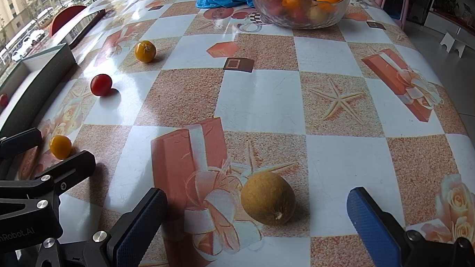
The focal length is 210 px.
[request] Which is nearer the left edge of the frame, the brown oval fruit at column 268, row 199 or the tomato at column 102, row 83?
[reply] the tomato
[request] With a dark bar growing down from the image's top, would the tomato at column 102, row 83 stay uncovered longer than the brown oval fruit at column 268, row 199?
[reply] no
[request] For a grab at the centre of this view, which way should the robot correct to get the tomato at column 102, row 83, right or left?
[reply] left
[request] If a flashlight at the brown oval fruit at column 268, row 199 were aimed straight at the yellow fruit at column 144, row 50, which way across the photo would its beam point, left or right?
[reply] left
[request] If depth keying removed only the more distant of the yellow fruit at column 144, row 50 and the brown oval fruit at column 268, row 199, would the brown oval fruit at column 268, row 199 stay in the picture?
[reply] yes
